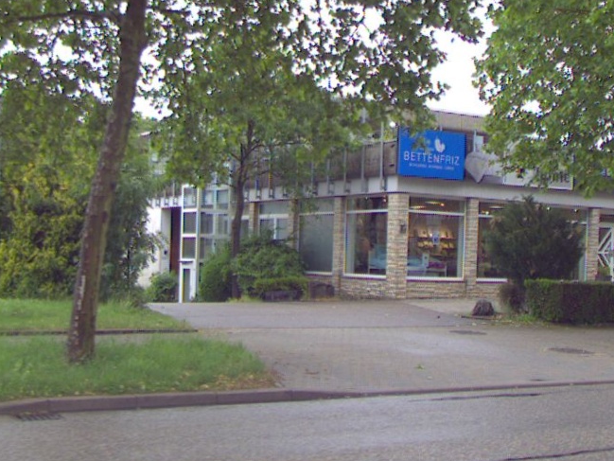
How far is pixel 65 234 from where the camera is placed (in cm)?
2192

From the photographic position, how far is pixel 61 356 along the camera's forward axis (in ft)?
36.5

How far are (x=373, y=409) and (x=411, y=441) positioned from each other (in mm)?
1835

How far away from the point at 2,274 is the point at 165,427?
14.5 m

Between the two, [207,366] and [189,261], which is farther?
[189,261]

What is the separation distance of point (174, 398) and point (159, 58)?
7703mm

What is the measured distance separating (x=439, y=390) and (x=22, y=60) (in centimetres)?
977

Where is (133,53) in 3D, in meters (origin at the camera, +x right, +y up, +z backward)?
(-2.28, 2.22, -12.11)

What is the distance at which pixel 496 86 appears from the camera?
24.7 meters

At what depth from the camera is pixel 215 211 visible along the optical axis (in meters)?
40.4

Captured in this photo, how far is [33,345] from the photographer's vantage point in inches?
465

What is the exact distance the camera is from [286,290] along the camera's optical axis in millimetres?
30032

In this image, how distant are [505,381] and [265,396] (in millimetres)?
3584

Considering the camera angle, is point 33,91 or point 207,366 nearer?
point 207,366

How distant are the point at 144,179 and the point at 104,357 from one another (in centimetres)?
1005

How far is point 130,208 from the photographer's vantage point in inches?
809

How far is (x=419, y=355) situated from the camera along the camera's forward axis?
48.6 ft

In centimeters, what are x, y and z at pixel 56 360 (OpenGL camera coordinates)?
(-306, -151, -1107)

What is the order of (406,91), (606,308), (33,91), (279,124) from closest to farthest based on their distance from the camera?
1. (406,91)
2. (33,91)
3. (606,308)
4. (279,124)

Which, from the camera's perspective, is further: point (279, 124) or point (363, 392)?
point (279, 124)

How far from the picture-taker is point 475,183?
106ft

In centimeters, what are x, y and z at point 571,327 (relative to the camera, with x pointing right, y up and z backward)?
(566, -202, -2064)

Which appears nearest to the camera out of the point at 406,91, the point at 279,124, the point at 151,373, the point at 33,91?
the point at 151,373
